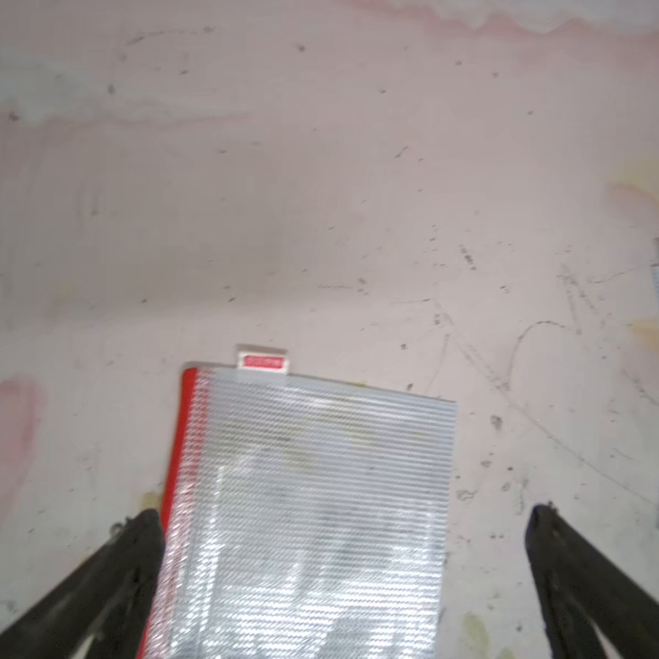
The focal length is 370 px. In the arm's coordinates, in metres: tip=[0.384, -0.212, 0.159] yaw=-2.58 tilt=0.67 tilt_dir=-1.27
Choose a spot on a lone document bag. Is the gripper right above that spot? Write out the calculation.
Lone document bag: at (310, 484)
Where the gripper would land: (301, 450)
Offset right in the image: about 0.006 m
Offset up in the image: about -0.020 m
Image right, in the arm's axes = (cos(yaw), sin(yaw)) = (cos(-2.58), sin(-2.58)) = (-0.846, -0.533)
Image up, in the arm's axes = (-sin(yaw), cos(yaw)) = (0.533, -0.846)
Move = offset right * image right + offset up * image up = 0.006 * (-0.846, -0.533) + (-0.020) * (0.533, -0.846) = (-0.016, 0.014) m
New position = tip + move = (0.384, -0.212) + (-0.016, 0.014) = (0.368, -0.198) m
Distance to move = sqrt((-0.016)^2 + 0.014^2) = 0.021 m
Lined up (within 0.02 m)? 0.021 >= 0.02, so no
